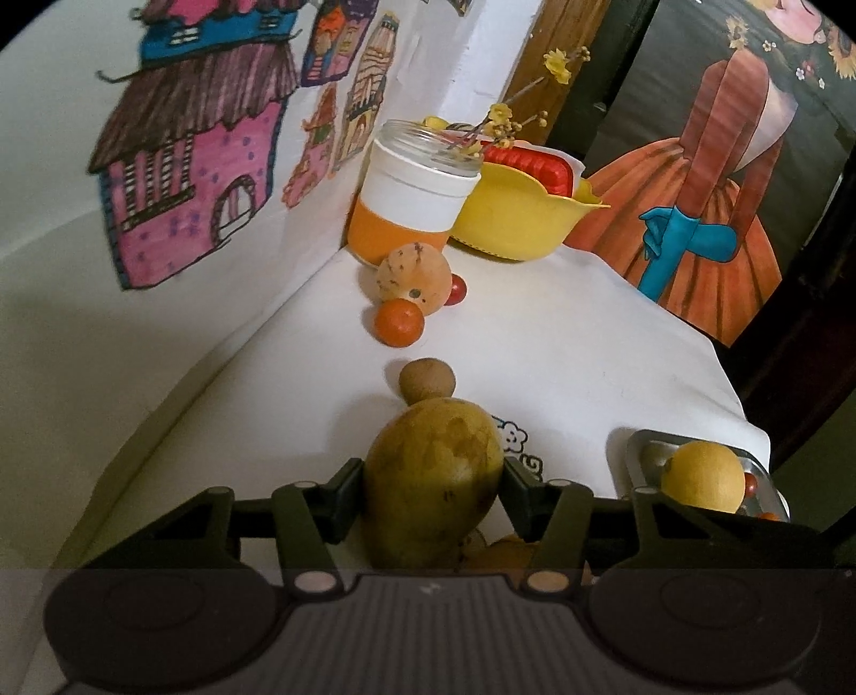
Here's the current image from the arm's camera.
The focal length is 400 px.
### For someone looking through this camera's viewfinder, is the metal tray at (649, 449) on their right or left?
right

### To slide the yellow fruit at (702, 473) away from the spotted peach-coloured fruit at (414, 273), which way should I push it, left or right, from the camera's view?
right

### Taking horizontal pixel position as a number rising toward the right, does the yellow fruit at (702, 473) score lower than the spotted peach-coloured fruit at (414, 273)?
no

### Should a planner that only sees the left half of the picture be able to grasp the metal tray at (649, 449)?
no

